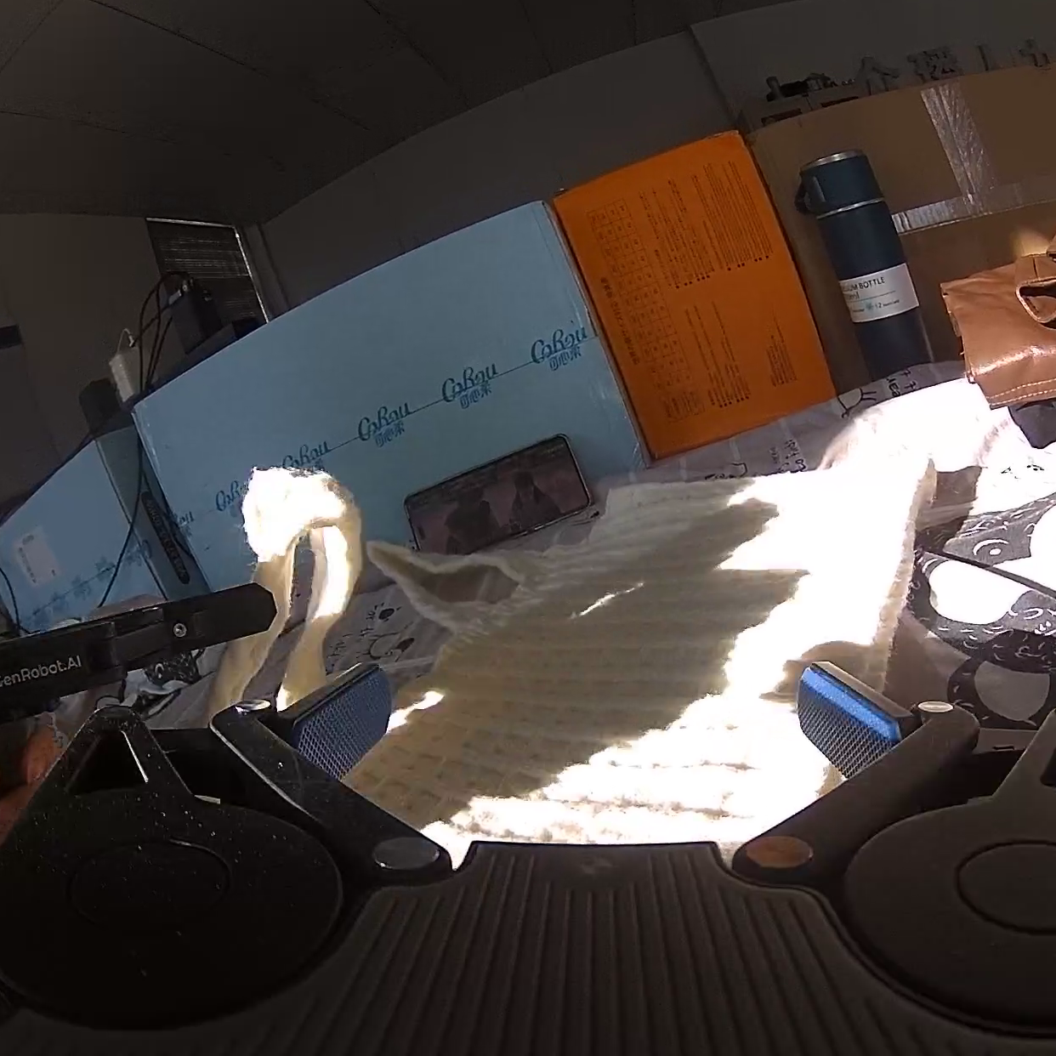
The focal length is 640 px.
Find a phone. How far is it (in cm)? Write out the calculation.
Location: (528, 490)
Opposite edges: (413, 536), (578, 470)
Span in pixels = √((578 - 413)² + (536 - 470)²) = 178 px
True span ≈ 15.9 cm
Distance from the camera = focal length × true span / span in pixels = 640 × 15.9 / 178 = 57.2 cm
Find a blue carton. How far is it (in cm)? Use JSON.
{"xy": [462, 351], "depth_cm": 54.0}
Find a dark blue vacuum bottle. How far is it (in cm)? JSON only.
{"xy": [840, 190], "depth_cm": 43.6}
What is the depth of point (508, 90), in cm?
347.2
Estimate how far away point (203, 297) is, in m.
0.580
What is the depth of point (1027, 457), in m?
0.289
